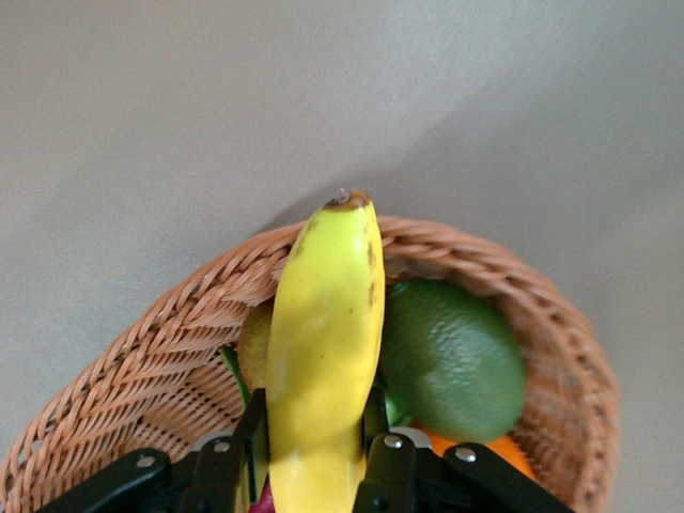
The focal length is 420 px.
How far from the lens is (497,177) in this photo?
0.752ft

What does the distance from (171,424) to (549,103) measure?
0.280m

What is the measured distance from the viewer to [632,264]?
241 mm

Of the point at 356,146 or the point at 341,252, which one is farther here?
the point at 356,146

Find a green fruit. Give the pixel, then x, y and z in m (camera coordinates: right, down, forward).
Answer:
(454, 358), at (0.047, 0.043, 0.175)

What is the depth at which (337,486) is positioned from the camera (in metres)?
0.142

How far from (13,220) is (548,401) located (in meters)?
0.309

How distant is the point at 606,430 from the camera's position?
19.1 cm

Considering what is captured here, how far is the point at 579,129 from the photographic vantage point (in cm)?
22.3

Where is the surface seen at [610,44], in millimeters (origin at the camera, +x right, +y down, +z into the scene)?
(139, -111, 213)

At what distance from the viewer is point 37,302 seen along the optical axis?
9.66 inches

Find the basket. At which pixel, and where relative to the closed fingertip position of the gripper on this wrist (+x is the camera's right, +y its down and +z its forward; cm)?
(140,364), offset (-8.3, -1.1, 2.4)

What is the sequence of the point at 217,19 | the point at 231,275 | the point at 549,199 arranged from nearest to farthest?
1. the point at 231,275
2. the point at 217,19
3. the point at 549,199

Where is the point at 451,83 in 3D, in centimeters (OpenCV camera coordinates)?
(5.7, -9.2, 21.8)

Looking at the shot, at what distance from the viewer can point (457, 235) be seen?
0.561ft

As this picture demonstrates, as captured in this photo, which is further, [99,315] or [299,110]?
[99,315]

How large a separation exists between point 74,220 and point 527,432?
27.9 cm

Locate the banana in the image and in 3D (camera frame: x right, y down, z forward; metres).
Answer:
(322, 342), at (-0.007, 0.027, 0.131)

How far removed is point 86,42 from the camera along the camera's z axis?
213mm

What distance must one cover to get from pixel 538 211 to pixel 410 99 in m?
0.095
